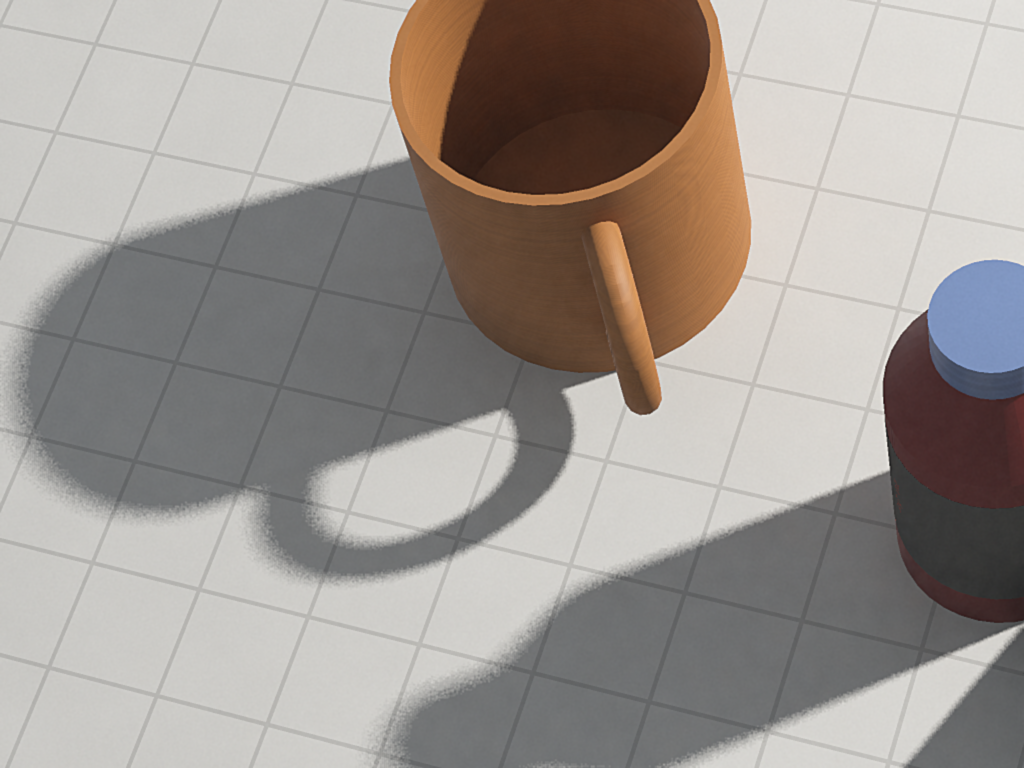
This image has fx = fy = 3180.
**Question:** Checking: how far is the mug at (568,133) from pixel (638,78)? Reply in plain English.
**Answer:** The distance of the mug at (568,133) from pixel (638,78) is about 2.9 centimetres.

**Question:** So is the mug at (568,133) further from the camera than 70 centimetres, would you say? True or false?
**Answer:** True.

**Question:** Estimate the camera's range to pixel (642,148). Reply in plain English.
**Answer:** The camera's distance to pixel (642,148) comes out to 89.9 centimetres.

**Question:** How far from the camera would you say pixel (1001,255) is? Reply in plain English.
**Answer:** In camera coordinates, pixel (1001,255) has a depth of 87.0 centimetres.

